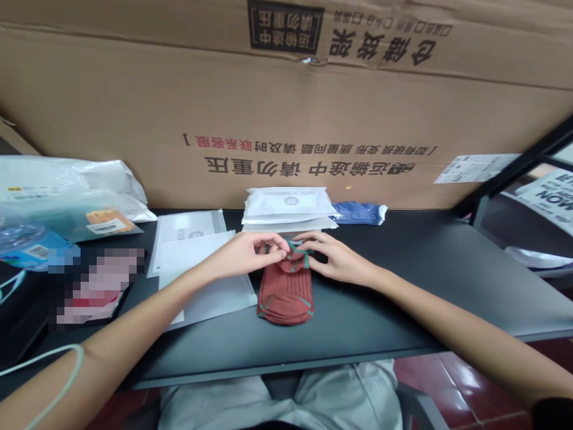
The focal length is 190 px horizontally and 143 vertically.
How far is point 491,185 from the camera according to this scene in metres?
0.499

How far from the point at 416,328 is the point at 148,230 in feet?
1.815

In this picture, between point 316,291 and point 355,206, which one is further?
point 355,206

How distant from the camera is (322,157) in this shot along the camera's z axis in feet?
1.250

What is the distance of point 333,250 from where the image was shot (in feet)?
1.026

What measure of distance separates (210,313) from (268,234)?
0.173m

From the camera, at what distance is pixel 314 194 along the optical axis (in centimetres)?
40.9

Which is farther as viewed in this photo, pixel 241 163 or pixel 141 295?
pixel 241 163

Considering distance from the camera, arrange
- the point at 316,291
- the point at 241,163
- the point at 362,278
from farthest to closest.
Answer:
the point at 241,163, the point at 316,291, the point at 362,278

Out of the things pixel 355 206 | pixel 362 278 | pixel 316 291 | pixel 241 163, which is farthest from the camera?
pixel 355 206

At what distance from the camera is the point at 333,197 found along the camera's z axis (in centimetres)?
50.6

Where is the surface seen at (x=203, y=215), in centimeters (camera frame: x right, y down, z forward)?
(-20.3, 0.2, 46.4)

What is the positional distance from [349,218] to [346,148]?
0.219 meters

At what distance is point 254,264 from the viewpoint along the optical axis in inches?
10.36

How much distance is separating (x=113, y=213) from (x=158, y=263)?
0.497 ft

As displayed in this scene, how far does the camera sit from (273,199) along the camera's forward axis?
391 millimetres

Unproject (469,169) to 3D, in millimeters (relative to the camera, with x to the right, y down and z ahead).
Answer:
(457, -151, 462)

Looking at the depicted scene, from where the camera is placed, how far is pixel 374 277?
0.286 m

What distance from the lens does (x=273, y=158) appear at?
368 mm

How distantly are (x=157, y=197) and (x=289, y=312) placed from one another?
1.453ft

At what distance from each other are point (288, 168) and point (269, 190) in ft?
0.242

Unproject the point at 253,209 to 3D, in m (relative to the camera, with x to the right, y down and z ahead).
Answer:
(-0.066, -0.015, 0.381)
